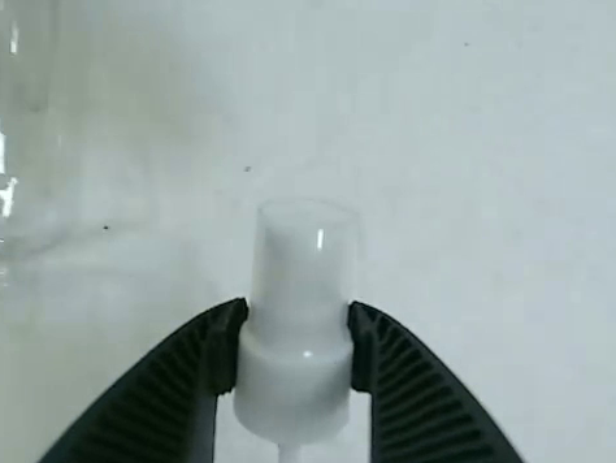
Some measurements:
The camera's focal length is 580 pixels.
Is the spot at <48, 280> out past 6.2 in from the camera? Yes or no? Yes
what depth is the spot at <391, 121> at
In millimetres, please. Approx. 194 mm
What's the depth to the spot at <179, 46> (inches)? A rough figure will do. Approx. 7 in
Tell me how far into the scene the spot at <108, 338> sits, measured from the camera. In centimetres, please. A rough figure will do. Approx. 21 cm
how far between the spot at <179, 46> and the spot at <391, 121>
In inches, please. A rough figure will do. Approx. 3 in
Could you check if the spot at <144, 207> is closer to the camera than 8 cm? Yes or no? No
